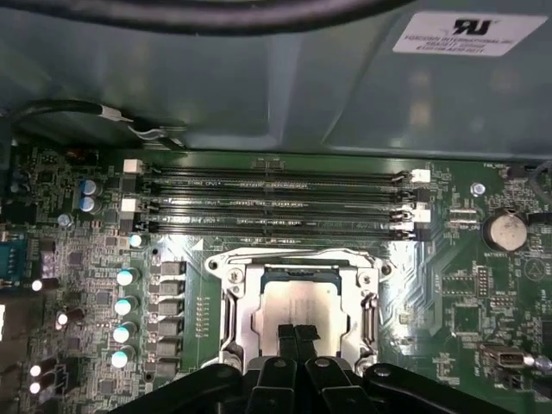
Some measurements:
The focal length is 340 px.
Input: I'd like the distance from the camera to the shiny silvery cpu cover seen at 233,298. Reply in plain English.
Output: Seen from the camera, the shiny silvery cpu cover seen at 233,298 lies at a depth of 18.0 cm.
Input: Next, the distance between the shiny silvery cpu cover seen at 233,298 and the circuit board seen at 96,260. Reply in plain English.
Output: The vector from the shiny silvery cpu cover seen at 233,298 to the circuit board seen at 96,260 has a length of 7.8 cm.
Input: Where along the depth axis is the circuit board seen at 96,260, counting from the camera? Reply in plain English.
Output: The circuit board seen at 96,260 lies at roughly 18.5 cm from the camera.
